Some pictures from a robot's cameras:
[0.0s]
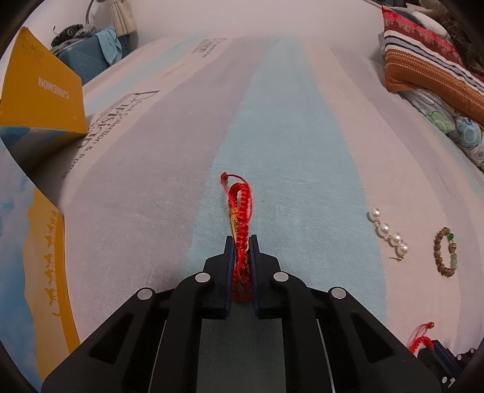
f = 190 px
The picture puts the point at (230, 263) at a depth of 9.1 cm.
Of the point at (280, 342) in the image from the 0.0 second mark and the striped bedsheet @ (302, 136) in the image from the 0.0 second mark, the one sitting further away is the striped bedsheet @ (302, 136) in the image from the 0.0 second mark.
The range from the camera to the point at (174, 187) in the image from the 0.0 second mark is 15.0 cm.
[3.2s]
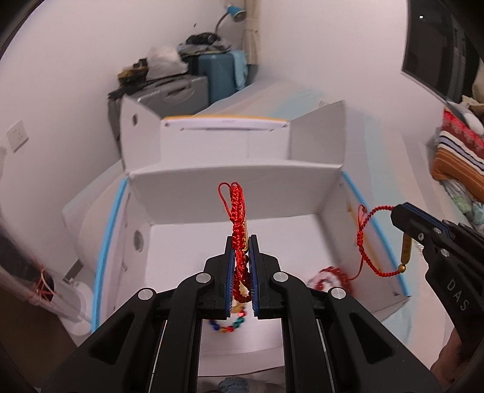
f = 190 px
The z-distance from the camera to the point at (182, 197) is 27.0 cm.
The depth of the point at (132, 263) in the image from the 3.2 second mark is 21.2 cm.
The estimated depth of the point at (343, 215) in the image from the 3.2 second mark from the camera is 27.0 cm.
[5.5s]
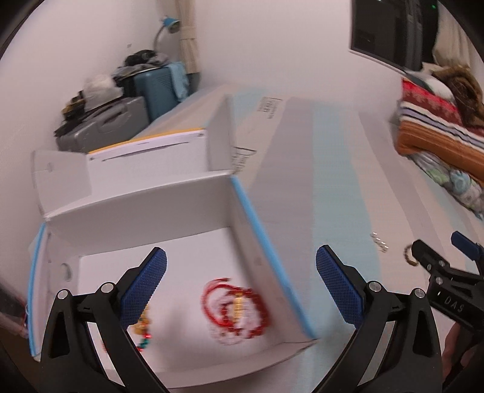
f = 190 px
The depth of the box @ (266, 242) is 18.4 cm.
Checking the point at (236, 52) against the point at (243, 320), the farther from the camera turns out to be the point at (236, 52).
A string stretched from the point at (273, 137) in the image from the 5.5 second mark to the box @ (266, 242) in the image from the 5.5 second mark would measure 53.1 cm.
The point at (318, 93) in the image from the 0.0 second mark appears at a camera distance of 29.7 cm.
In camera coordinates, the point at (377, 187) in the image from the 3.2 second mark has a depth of 45.0 cm.
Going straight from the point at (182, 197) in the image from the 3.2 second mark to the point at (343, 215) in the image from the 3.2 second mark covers 25.6 cm.
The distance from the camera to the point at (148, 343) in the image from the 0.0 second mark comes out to 4.4 cm.
